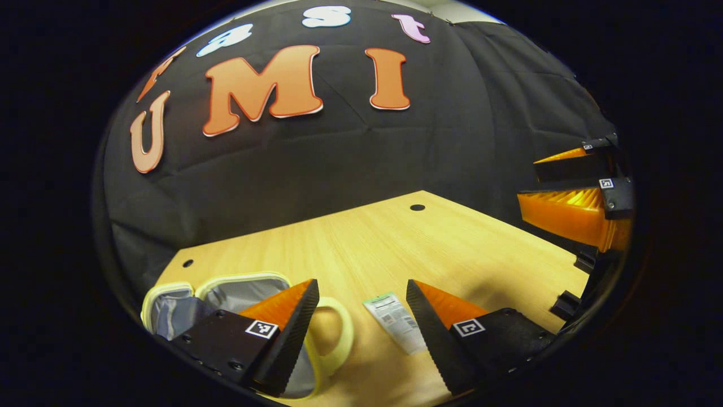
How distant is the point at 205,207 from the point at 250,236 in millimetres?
208

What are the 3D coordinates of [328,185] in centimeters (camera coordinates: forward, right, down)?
(60.0, -11.0, -8.2)

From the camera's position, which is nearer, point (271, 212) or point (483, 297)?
point (483, 297)

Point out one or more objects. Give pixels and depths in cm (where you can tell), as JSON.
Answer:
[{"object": "white skin care tube", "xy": [395, 322], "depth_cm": 21.5}, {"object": "wooden table", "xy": [452, 249], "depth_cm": 38.7}, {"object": "pale yellow suitcase", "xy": [169, 291]}]

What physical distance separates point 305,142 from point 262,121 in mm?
161

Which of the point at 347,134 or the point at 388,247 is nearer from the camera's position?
the point at 388,247

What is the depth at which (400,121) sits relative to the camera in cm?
57.8

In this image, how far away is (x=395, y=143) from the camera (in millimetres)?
610

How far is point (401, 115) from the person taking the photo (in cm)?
56.8

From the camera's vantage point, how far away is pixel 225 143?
1.353 feet

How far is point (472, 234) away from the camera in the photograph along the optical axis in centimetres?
42.2

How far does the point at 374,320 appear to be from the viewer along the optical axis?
0.243 metres

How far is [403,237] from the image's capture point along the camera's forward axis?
469 mm

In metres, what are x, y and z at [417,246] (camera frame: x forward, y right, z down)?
(0.421, 0.140, 0.113)

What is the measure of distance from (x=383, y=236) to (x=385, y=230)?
0.102 ft

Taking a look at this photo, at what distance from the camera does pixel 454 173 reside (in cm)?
74.6

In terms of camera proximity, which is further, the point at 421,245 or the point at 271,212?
the point at 271,212

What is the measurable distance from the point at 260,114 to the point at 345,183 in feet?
1.287
